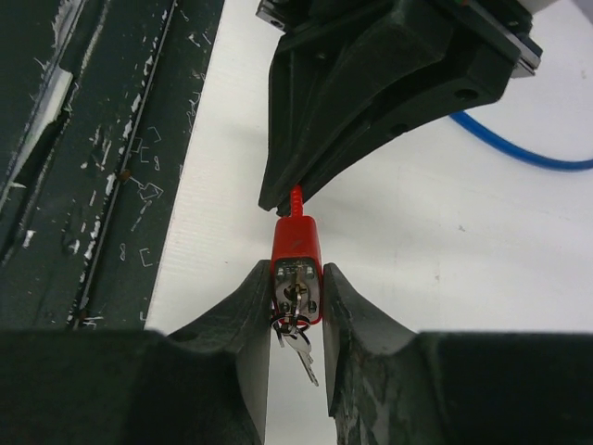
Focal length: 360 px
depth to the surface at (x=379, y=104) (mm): 144
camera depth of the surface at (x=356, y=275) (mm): 305
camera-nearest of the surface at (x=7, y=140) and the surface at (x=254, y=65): surface at (x=7, y=140)
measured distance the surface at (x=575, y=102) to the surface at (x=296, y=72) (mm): 499
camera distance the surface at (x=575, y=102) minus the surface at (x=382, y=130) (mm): 331
